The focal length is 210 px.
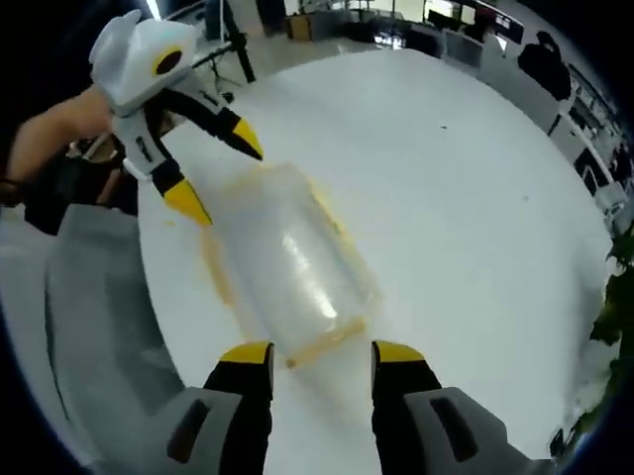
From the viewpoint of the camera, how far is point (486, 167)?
27.0 cm

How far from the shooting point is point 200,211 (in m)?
0.151

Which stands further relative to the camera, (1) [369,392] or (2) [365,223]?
(2) [365,223]

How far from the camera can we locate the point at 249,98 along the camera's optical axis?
41.4 centimetres

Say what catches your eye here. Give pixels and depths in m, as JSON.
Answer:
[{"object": "container", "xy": [291, 262], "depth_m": 0.231}]

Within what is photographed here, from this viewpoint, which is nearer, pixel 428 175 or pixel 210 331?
pixel 210 331

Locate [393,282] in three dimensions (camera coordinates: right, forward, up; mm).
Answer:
(78, 213, -41)

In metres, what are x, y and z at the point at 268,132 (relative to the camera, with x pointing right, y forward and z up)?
(-0.094, 0.333, 0.204)

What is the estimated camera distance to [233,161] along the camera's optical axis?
1.016 feet

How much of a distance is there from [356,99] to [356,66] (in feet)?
0.847

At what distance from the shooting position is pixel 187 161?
33.4cm

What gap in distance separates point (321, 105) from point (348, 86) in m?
0.120

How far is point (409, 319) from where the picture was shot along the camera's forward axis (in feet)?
0.643

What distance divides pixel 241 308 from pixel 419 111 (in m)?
0.476

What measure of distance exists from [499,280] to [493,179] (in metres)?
0.185

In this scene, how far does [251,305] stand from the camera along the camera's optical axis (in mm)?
216

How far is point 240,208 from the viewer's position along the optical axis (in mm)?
268

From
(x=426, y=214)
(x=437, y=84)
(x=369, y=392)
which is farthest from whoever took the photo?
(x=437, y=84)
